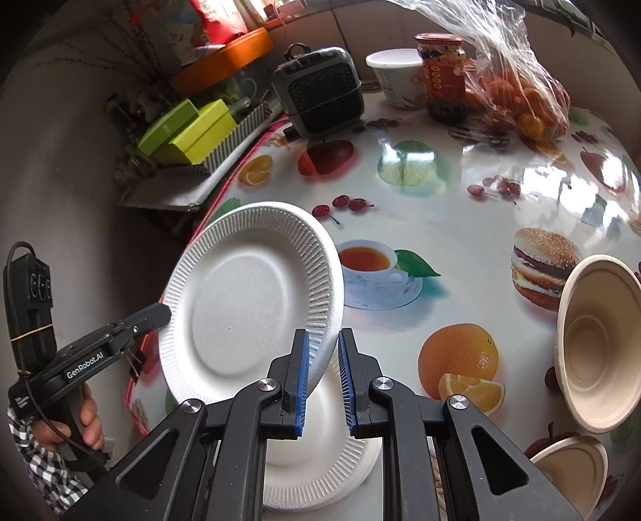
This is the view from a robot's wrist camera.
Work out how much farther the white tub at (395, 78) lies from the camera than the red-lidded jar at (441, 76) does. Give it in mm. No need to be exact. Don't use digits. fifty-eight millimetres
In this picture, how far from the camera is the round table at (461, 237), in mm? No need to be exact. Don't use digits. one hundred ninety-seven millimetres
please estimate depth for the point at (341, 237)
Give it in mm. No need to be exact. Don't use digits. two hundred forty-three millimetres
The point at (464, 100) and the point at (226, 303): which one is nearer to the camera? the point at (226, 303)
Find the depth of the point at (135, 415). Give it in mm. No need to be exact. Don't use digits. two hundred thirty-nine millimetres
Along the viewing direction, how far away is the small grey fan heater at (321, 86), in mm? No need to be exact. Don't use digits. two hundred sixty-two millimetres
